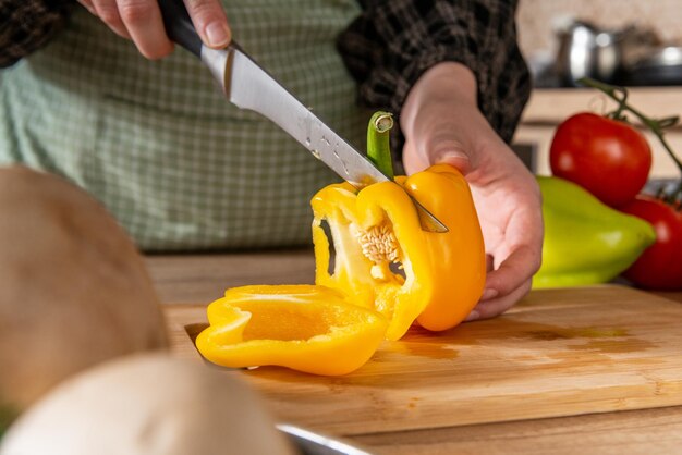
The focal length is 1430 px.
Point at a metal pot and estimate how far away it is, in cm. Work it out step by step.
Position in the image: (599, 51)
Opposite edges: (557, 59), (658, 40)
Apparent size = sqrt((658 - 557)^2 + (59 - 40)^2) = 103 px
Actual size ≈ 13.0 cm
Depth = focal length * actual size / apparent size = 1430 * 13.0 / 103 = 180.5 cm
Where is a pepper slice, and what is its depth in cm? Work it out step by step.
Position in the image: (290, 329)
Opposite edges: (205, 329), (384, 333)
Apparent size = sqrt((384 - 205)^2 + (333 - 329)^2) = 179 px
Actual size ≈ 8.9 cm
Depth = focal length * actual size / apparent size = 1430 * 8.9 / 179 = 71.1 cm
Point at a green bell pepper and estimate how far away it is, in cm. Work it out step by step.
Position in the image: (585, 237)
Opposite edges: (543, 214), (634, 260)
Apparent size = sqrt((634 - 543)^2 + (260 - 214)^2) = 102 px
Actual size ≈ 6.6 cm
Depth = focal length * actual size / apparent size = 1430 * 6.6 / 102 = 92.5 cm
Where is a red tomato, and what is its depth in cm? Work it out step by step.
Position in the image: (601, 157)
Opposite edges: (555, 133), (646, 180)
Apparent size = sqrt((646 - 555)^2 + (180 - 133)^2) = 102 px
Actual size ≈ 6.8 cm
Depth = focal length * actual size / apparent size = 1430 * 6.8 / 102 = 95.3 cm
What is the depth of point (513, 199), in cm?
85.4
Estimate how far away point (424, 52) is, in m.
0.960
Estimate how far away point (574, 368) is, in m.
0.708
